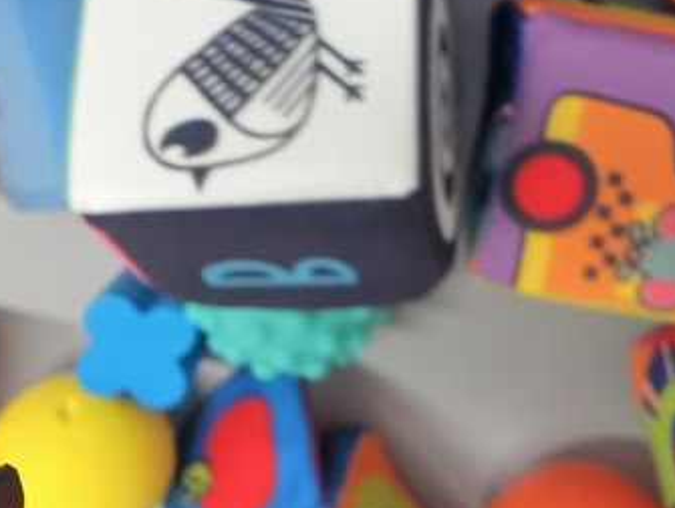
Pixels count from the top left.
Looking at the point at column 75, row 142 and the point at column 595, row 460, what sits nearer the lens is the point at column 75, row 142.
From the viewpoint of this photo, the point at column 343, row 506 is 32.9 centimetres away.
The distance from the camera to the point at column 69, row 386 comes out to 35.5 centimetres.
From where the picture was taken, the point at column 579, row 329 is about 36.2 centimetres away.
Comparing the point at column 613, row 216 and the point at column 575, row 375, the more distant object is the point at column 575, row 375.
